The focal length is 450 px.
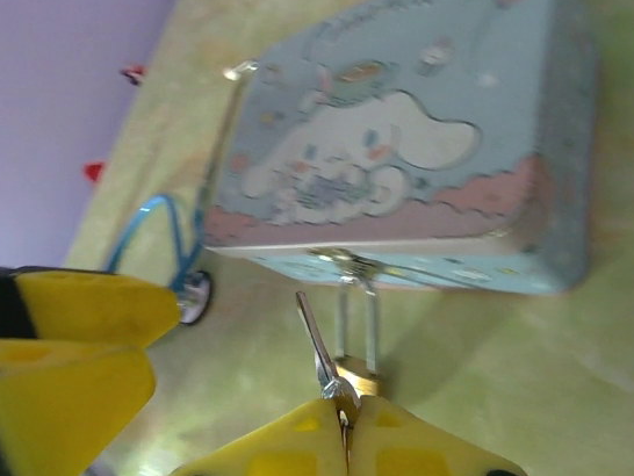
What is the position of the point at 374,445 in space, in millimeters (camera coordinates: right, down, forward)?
(9, 33, 71)

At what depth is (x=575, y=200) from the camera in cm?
16.6

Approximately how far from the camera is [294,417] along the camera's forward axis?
82mm

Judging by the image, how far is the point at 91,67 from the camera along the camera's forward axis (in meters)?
0.71

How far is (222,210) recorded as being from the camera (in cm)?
24.2

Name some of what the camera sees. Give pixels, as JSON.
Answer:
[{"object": "key", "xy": [315, 337]}]

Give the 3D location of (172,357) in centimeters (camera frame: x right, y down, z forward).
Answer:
(-11.5, 9.5, 36.3)

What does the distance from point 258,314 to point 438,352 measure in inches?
5.47

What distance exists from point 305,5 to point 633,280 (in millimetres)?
369

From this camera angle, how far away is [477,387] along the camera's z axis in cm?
19.2

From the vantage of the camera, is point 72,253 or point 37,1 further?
point 37,1

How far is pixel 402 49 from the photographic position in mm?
190

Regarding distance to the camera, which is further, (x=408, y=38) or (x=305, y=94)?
(x=305, y=94)

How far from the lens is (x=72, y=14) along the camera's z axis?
0.69m

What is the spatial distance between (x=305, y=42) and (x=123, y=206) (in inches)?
15.13

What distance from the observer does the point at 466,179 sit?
0.15 metres

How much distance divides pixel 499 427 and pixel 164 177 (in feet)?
1.39

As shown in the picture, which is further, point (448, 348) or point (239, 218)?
point (239, 218)
